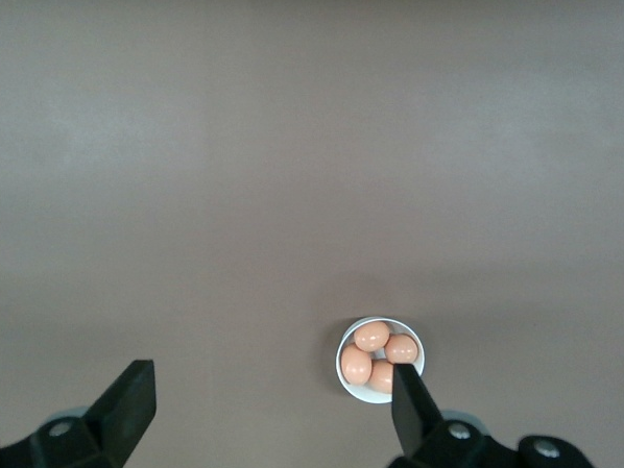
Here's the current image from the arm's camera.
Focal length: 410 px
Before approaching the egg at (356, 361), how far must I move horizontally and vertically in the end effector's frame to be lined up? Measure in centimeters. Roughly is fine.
right by 8cm and down by 16cm
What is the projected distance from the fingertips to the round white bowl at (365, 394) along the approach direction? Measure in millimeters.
351mm
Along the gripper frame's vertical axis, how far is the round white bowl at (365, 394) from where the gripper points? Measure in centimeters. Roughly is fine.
down by 21cm
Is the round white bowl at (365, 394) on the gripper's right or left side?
right
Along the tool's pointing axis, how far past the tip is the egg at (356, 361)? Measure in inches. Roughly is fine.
14in
